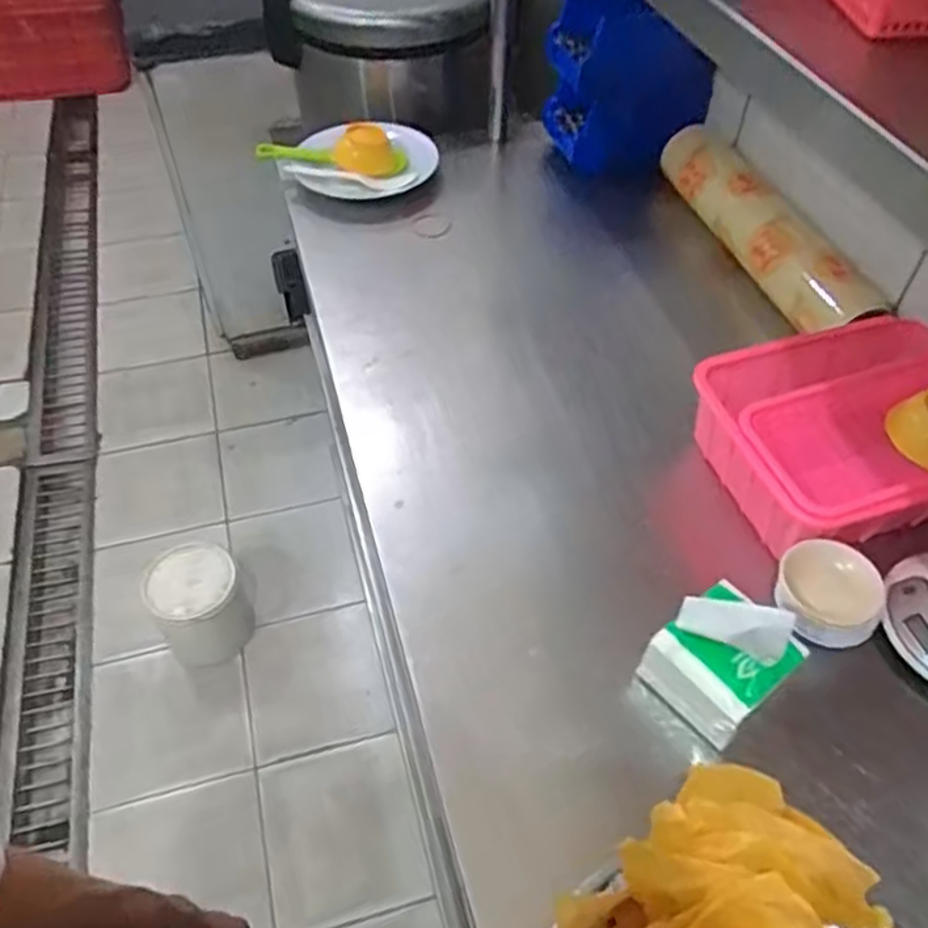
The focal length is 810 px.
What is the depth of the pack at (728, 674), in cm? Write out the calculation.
Edges: (749, 600), (658, 698)
Real size ≈ 11.3 cm
Apparent size = √((749 − 658)² + (698 − 600)²) = 134 px
Distance = focal length × real size / apparent size = 810 × 11.3 / 134 = 68.3 cm
